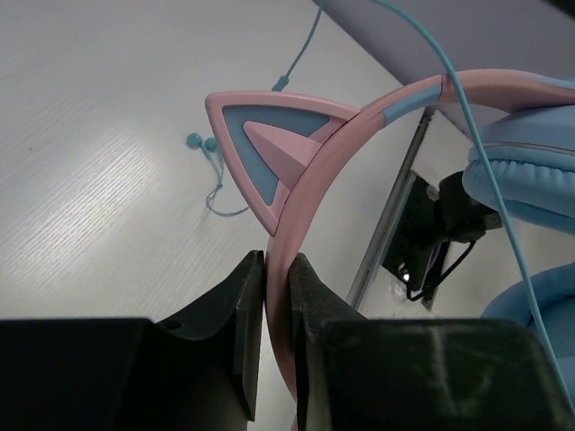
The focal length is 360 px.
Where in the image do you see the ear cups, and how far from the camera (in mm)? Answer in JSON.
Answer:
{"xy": [532, 178], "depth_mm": 126}

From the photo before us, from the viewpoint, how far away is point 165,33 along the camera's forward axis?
0.476 meters

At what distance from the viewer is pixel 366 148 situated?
0.583 m

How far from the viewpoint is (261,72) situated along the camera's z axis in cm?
53.2

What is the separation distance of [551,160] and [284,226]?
3.83 inches

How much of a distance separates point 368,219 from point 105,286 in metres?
0.359

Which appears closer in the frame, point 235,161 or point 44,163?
point 235,161

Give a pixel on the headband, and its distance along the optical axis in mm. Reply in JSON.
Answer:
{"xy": [315, 170], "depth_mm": 124}

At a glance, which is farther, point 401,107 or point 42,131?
point 42,131

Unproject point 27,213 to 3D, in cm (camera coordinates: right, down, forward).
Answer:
(-24.4, -0.2, 33.2)

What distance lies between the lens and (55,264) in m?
0.327

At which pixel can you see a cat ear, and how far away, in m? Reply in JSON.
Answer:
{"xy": [270, 142], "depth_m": 0.124}

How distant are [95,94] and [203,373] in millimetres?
437

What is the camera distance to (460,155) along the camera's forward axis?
69.9cm

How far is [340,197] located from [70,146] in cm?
34.4

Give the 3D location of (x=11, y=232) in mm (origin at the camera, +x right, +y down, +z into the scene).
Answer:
(-251, 15, 321)

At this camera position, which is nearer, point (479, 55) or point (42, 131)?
point (42, 131)

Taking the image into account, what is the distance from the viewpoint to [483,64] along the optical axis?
2.003 feet

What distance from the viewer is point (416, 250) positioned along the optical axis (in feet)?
1.779

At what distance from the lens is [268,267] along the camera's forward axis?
129mm
